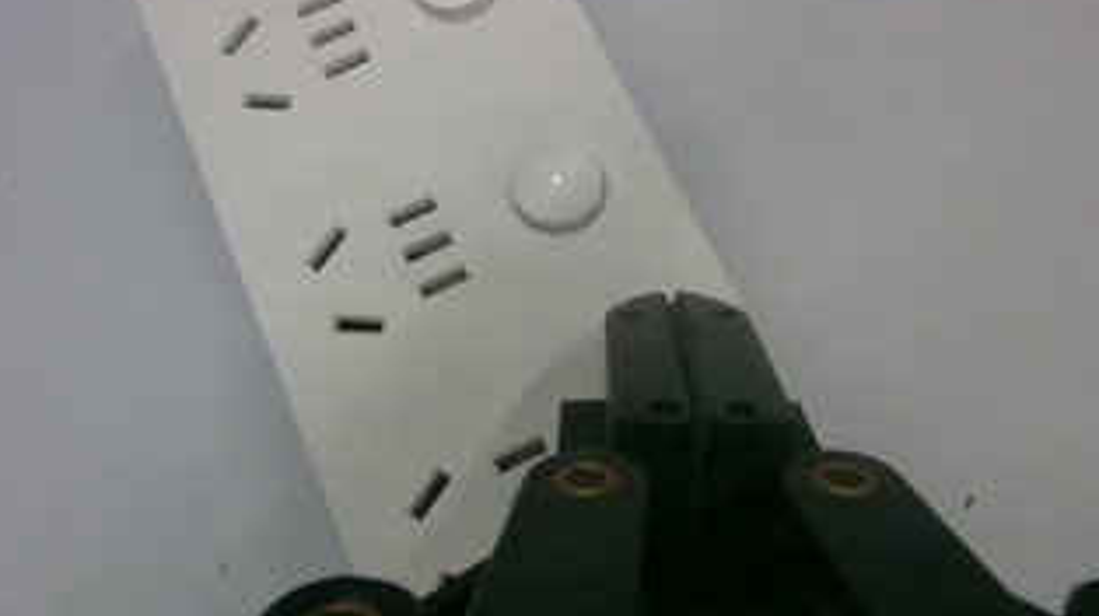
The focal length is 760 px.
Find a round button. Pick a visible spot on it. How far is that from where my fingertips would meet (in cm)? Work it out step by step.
Where the fingertips would meet: pixel (687, 409), depth ~ 11.2 cm
Round button: pixel (561, 187), depth ~ 11.7 cm
Forward = object depth - fingertip depth = 11.7 - 11.2 = 0.5 cm
Right of the fingertips ~ -1.9 cm
Down from the fingertips ~ -3.4 cm
Distance = sqrt(forward**2 + right**2 + down**2) = sqrt(0.5**2 + (-1.9)**2 + (-3.4)**2) = 3.9 cm
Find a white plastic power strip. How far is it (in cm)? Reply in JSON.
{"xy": [453, 208], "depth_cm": 11.9}
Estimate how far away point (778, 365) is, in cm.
14.4
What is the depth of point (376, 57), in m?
0.126
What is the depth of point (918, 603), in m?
0.060
